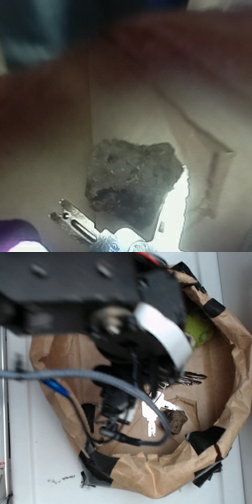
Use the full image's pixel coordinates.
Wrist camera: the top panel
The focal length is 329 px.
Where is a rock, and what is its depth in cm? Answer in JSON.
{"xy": [131, 177], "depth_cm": 10.9}
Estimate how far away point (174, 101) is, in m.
0.137
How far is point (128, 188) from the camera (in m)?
0.109
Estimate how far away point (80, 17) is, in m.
0.051
